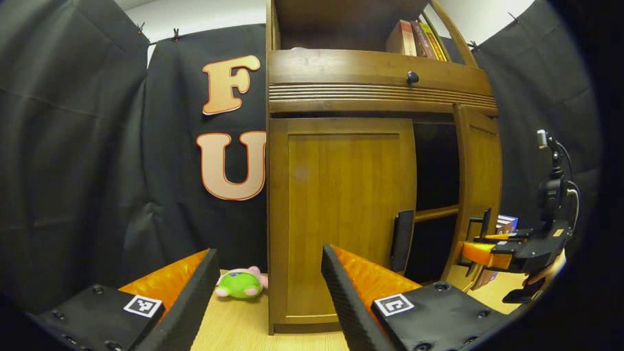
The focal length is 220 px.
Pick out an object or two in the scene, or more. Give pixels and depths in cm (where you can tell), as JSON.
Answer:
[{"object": "green plush toy", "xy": [238, 284], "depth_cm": 61.6}, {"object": "counter", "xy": [249, 346]}, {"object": "shoe cabinet", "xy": [337, 85], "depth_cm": 37.4}]

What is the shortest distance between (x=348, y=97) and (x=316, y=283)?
1.360 feet

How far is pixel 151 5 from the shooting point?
0.919 metres

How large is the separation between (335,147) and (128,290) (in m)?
0.373

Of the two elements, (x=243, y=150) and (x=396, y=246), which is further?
(x=243, y=150)

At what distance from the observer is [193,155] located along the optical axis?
0.880 meters

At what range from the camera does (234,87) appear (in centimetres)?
87.9

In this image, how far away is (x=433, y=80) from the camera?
15.29 inches

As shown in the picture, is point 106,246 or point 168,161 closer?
point 106,246

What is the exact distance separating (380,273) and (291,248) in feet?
1.004

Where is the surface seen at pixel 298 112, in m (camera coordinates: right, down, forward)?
(-0.022, -0.125, 0.375)

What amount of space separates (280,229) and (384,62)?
0.426 m

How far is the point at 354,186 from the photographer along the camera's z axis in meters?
0.401

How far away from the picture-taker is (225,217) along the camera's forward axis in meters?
0.919

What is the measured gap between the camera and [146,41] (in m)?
0.738

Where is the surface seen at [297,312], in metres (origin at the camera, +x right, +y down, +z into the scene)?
(-0.011, 0.360, 0.414)

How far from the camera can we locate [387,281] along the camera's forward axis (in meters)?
0.103

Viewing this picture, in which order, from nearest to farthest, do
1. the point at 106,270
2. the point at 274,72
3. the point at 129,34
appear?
1. the point at 274,72
2. the point at 106,270
3. the point at 129,34
